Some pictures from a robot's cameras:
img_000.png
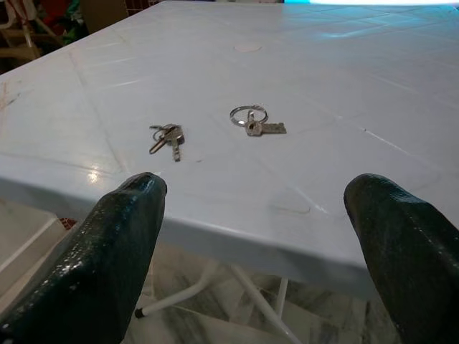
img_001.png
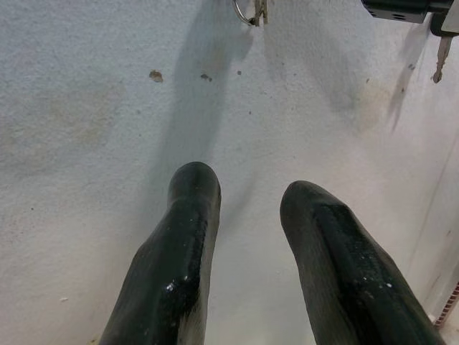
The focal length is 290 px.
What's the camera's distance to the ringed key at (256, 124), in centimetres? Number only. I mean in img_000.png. 30.6
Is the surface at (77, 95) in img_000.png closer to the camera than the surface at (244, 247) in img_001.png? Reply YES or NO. NO
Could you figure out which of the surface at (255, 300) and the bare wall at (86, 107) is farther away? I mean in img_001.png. surface at (255, 300)
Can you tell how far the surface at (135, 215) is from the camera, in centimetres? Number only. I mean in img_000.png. 7.4
